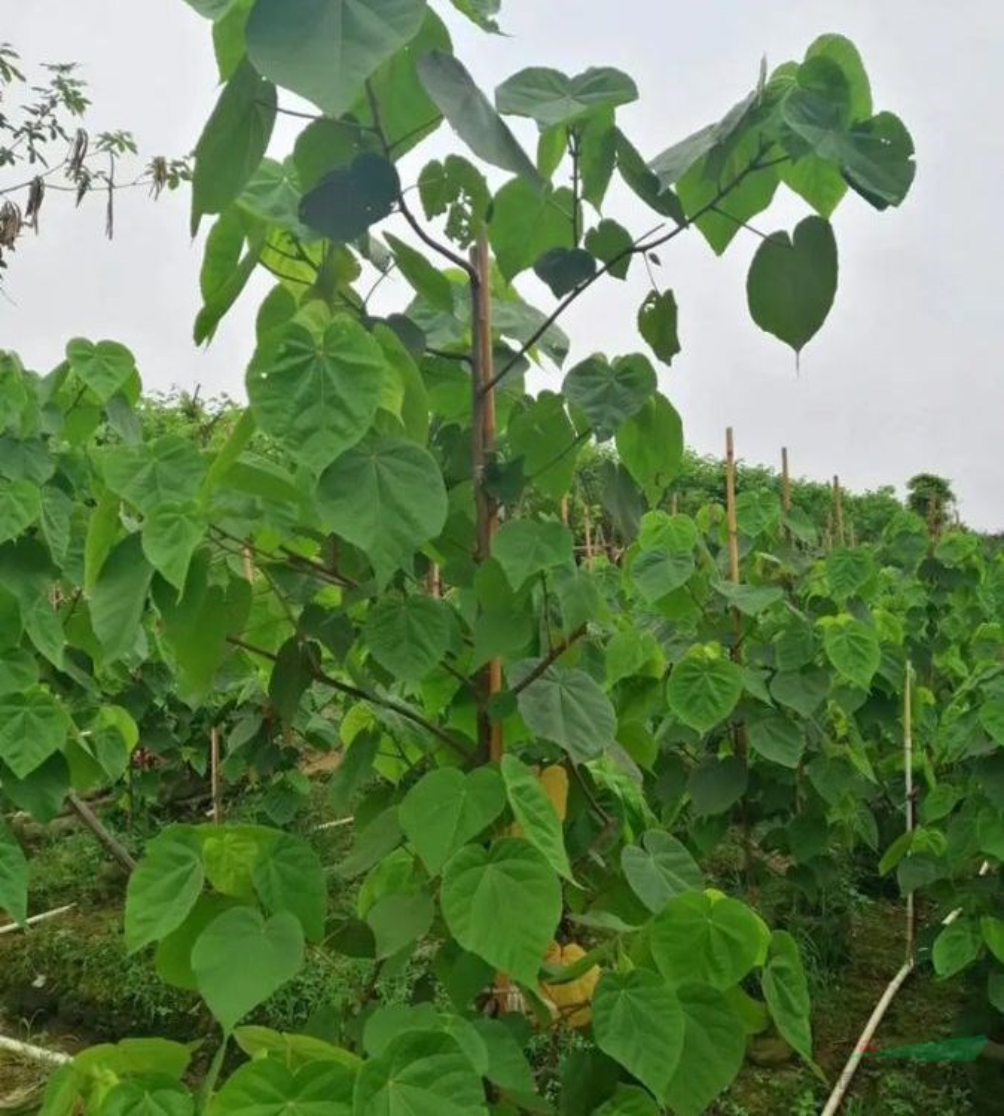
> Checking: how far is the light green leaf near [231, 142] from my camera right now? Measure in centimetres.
Close to 279.1 centimetres.
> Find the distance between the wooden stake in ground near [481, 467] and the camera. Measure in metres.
Estimated at 3.380 metres.
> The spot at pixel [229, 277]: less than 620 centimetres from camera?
yes
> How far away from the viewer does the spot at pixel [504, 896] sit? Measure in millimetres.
It's 2971 millimetres away.
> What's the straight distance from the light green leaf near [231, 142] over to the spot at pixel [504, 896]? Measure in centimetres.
Around 129.4 centimetres, point to point.
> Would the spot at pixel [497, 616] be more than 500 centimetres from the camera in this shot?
no
